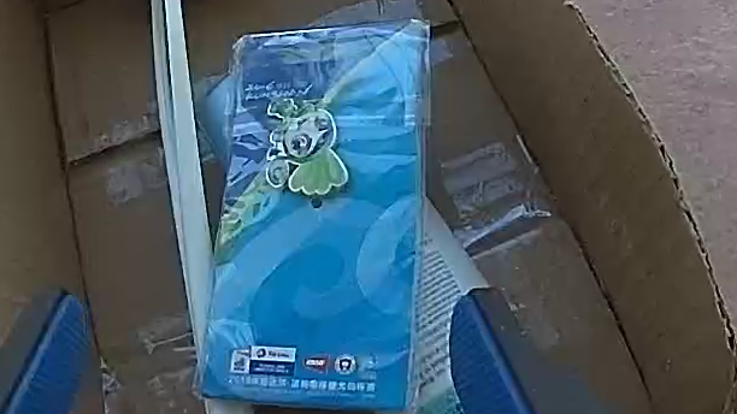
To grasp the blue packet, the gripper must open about 55 mm.
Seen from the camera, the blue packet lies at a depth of 194 mm.
